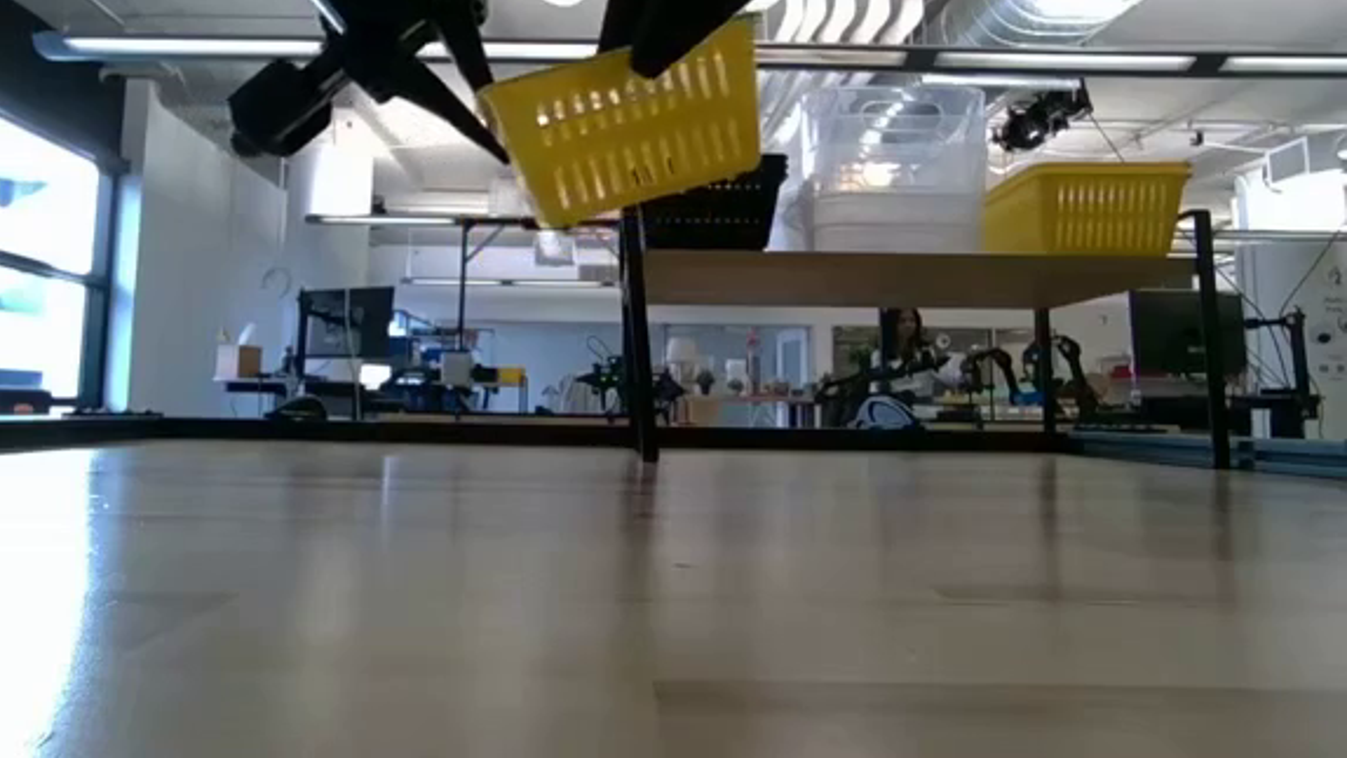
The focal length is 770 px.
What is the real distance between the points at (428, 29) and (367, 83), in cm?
10.9
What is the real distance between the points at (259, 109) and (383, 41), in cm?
6.5
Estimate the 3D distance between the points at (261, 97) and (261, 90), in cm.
0.3
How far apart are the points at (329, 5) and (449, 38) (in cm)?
6.0
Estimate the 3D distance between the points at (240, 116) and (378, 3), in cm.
9.1
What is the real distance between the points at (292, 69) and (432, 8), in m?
0.074
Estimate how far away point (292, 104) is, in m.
0.351
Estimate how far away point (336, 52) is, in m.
0.373
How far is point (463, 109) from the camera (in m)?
0.375
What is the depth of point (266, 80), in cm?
35.0
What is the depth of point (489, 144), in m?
0.386
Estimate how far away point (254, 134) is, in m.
0.353
